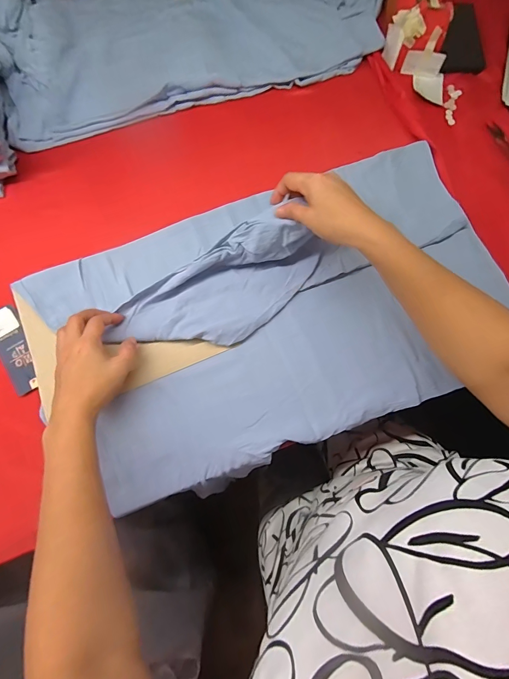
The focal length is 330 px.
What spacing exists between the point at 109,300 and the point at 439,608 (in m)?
0.45

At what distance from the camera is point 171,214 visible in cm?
54.4

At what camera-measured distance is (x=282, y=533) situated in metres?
0.53

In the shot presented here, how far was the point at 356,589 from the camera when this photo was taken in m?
0.23

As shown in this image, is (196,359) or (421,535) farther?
(196,359)

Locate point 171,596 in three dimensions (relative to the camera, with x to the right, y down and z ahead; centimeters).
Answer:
(-16.7, 52.4, 73.7)

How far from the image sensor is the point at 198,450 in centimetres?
42.5

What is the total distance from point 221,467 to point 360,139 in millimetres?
546

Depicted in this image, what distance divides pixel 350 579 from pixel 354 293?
325 millimetres

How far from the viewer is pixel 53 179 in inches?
20.53

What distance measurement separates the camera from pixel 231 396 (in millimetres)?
440

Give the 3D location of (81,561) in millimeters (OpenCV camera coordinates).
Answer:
(-143, 183, 301)

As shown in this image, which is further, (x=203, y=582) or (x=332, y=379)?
(x=203, y=582)

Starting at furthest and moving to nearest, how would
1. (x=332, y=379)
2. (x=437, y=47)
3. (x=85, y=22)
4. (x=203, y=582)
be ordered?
(x=203, y=582) → (x=85, y=22) → (x=437, y=47) → (x=332, y=379)

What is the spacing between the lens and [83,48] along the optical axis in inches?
21.24

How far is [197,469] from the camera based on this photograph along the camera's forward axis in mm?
419

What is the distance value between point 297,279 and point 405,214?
19.9cm

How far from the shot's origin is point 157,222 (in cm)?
54.2

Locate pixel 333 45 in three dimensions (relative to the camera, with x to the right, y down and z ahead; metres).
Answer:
(0.137, -0.511, 0.538)

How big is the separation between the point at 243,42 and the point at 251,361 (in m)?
0.56

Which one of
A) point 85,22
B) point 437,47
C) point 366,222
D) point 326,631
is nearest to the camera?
point 326,631

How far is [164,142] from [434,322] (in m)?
0.49

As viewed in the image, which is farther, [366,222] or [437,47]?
[437,47]
